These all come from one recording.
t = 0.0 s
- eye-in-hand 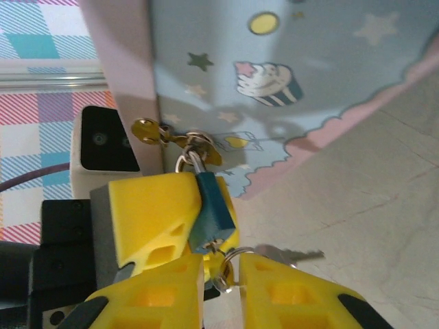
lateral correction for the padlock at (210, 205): Left 0.4 centimetres.
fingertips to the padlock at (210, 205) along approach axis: 0.9 centimetres.
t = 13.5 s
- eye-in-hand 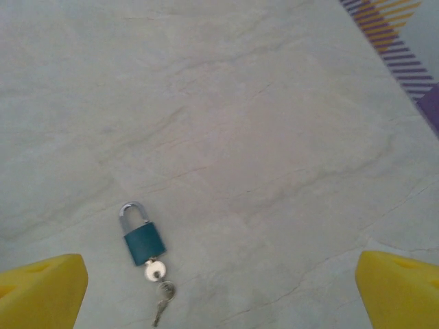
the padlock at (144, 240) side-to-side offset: Left 5.5 centimetres.
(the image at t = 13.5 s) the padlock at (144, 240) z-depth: 19.7 centimetres.
